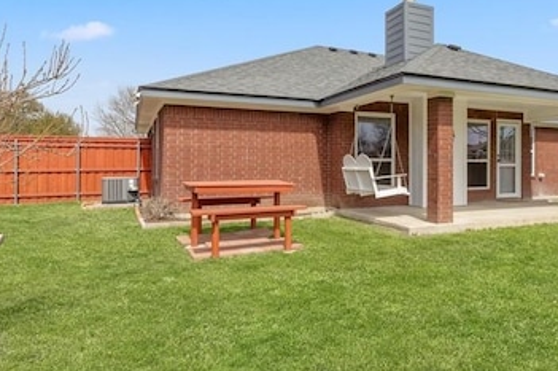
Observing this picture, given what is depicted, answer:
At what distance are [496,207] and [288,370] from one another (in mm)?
8269

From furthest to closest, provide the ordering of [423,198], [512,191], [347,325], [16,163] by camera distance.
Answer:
[16,163] > [512,191] > [423,198] > [347,325]

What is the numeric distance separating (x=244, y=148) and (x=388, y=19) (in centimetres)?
472

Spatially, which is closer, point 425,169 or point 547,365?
point 547,365

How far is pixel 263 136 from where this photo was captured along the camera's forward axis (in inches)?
429

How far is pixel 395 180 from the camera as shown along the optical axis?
10.9m

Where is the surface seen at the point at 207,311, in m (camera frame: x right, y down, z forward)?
(-0.63, 1.17, 4.56)

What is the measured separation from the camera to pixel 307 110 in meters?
10.8

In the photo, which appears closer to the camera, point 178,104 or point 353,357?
point 353,357

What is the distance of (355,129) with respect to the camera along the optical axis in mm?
10689

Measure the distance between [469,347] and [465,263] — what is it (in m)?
2.57

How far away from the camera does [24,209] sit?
13.5 meters

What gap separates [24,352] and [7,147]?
2.36 m

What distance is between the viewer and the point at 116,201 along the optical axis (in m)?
14.4

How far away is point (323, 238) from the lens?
7800 mm

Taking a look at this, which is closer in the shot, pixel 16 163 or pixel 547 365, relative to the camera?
pixel 547 365

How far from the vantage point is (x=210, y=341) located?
3.85m

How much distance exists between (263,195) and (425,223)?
10.3 ft

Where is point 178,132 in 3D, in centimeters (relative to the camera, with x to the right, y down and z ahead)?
(-208, -116, 1039)

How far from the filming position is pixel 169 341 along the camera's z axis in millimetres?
3912

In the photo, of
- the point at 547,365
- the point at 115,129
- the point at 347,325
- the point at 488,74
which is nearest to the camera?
the point at 547,365

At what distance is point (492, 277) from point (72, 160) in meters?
14.1

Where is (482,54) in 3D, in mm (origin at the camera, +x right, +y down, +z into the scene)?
(5101, -3282, 10694)
